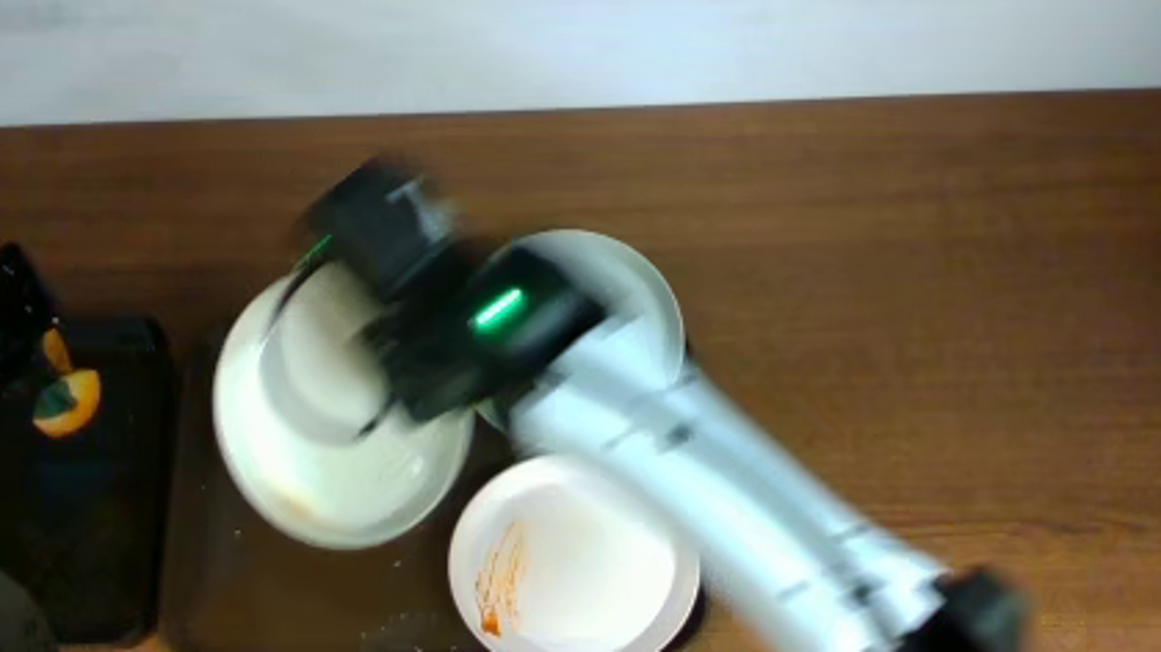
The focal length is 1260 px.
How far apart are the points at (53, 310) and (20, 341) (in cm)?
2.6
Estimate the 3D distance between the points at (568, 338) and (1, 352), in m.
0.404
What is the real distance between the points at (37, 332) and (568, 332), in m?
0.388
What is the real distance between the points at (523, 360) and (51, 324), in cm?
37.2
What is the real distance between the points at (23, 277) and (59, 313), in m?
0.034
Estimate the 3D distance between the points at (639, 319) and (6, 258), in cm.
44.5
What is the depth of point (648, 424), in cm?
51.9
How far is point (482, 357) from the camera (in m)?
0.541
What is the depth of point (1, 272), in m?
0.769
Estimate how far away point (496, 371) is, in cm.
54.0
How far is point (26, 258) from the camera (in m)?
0.769
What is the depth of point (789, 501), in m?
0.507
